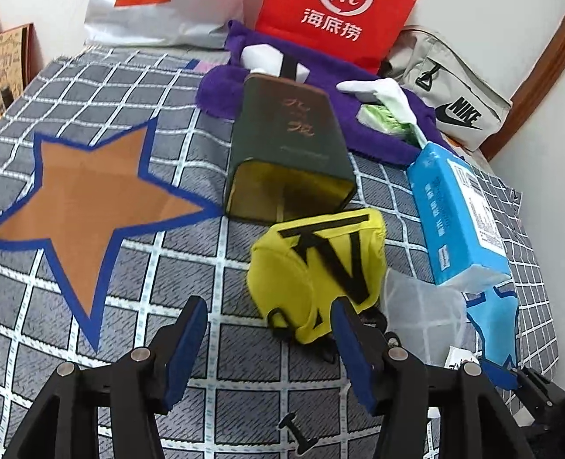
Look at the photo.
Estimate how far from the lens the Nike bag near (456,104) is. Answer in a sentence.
The camera is separated from the Nike bag near (456,104) by 40.5 centimeters.
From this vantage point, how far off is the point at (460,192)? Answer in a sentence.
Measured from the camera, the point at (460,192) is 22.8 centimeters away.
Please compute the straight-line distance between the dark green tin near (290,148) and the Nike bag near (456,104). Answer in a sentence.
From the dark green tin near (290,148) to the Nike bag near (456,104) it is 46.3 centimeters.
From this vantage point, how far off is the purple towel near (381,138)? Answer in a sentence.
The camera depth at the purple towel near (381,138) is 26.7 centimeters.
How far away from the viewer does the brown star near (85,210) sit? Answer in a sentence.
The brown star near (85,210) is at a depth of 15.1 centimeters.
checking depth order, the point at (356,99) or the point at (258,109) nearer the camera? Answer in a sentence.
The point at (356,99) and the point at (258,109) differ in depth, and the closer of them is the point at (258,109).
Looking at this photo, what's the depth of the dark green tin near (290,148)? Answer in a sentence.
The distance between the lens and the dark green tin near (290,148) is 15.7 centimeters.
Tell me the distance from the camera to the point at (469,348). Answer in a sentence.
In camera coordinates, the point at (469,348) has a depth of 19.9 centimeters.
